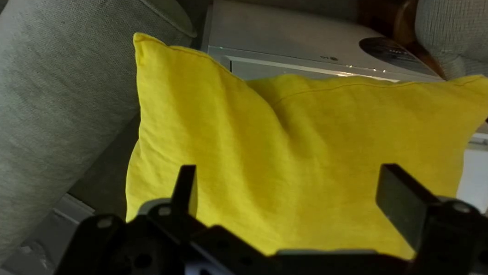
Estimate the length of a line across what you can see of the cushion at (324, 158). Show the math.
Real size ≈ 34.2 cm
Edge pixels: (138, 135), (460, 176)
Apparent size = √((460 − 138)² + (176 − 135)²) = 325 px
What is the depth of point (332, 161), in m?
0.318
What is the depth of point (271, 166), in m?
0.315
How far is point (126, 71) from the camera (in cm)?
54.6
